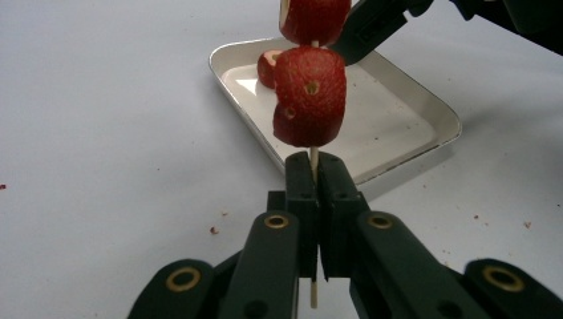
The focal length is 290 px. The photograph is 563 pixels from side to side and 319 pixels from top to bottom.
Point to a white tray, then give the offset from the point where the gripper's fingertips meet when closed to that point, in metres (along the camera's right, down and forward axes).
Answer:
(400, 126), offset (0.080, -0.032, 0.104)

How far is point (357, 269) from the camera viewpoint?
2.83 inches

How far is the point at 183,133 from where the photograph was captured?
0.179 m

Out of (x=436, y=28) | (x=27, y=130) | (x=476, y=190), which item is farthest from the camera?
(x=436, y=28)

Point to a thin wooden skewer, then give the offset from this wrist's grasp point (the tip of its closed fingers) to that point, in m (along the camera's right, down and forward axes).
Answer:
(312, 158), offset (0.001, -0.008, -0.018)

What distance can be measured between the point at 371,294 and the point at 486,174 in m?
0.186

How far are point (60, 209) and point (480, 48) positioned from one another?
453 mm

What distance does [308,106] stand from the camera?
0.270 feet

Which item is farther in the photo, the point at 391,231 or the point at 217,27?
the point at 217,27

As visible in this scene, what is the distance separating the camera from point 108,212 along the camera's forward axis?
0.450ft

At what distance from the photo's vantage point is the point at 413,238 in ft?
0.206

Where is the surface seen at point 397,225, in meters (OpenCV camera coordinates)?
(0.027, 0.015, 0.068)

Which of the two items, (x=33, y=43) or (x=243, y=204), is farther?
(x=33, y=43)

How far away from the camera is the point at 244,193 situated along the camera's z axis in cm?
15.8

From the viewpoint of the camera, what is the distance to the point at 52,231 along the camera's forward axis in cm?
12.7

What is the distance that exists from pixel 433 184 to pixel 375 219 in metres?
0.138

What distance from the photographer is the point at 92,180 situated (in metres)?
0.147

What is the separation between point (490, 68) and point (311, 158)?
13.43 inches

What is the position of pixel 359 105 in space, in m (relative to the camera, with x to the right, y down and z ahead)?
(0.061, -0.042, 0.226)
